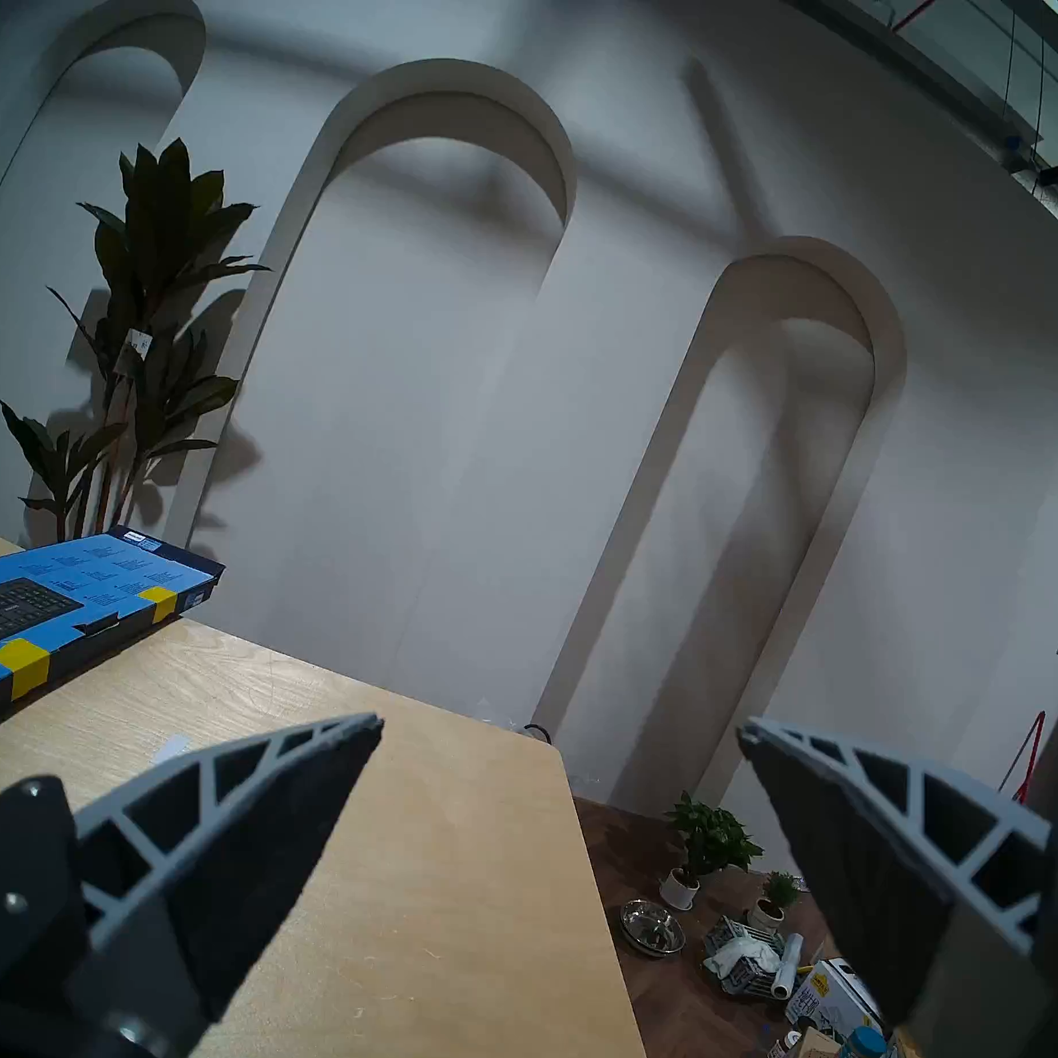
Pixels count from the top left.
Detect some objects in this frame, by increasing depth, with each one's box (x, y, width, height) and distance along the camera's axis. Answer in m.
- tall green potted plant: [2, 139, 265, 400], 1.252 m
- white box: [786, 957, 96, 81], 1.351 m
- white paper roll: [771, 934, 33, 66], 1.514 m
- wire basket: [703, 916, 83, 85], 1.519 m
- round metal tray: [619, 899, 67, 59], 1.688 m
- small potted plant: [746, 871, 53, 62], 1.755 m
- small potted plant: [660, 791, 103, 119], 1.785 m

